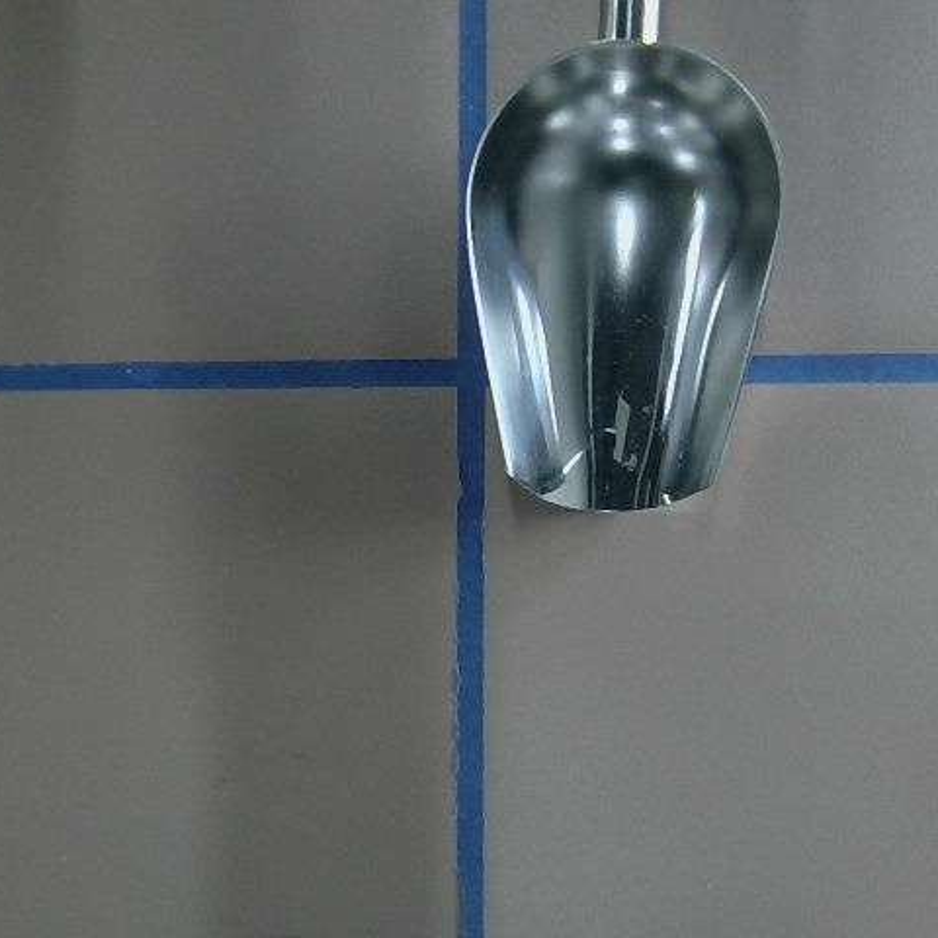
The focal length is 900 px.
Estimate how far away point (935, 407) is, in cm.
31.3
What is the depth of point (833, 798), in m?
0.317
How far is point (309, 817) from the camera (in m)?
0.331
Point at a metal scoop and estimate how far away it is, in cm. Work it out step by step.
Location: (628, 294)
Endpoints: (466, 255), (772, 255)
Size in the image = 772 - 466 = 306 px
True size: about 9.6 cm
Depth = focal length * true size / size in the image = 900 * 9.6 / 306 = 28.2 cm
